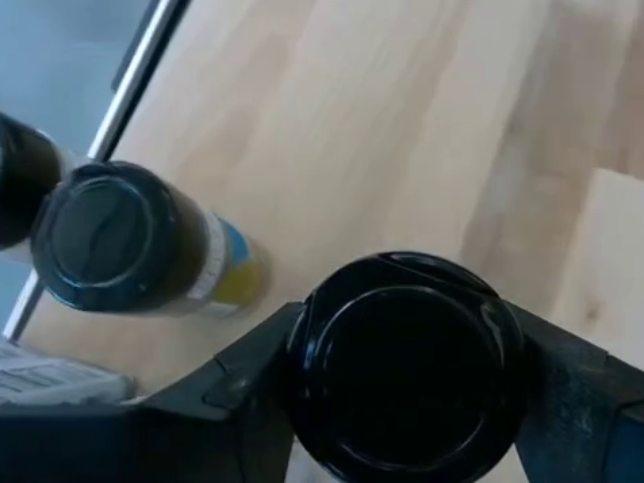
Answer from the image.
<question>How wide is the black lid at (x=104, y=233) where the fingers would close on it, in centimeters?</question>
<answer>4 centimeters.</answer>
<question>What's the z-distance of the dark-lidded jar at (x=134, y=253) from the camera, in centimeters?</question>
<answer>12 centimeters.</answer>
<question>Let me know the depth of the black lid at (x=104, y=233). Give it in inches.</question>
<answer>5 inches.</answer>
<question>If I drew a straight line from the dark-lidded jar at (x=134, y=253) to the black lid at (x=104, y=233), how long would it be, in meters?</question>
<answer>0.01 meters.</answer>
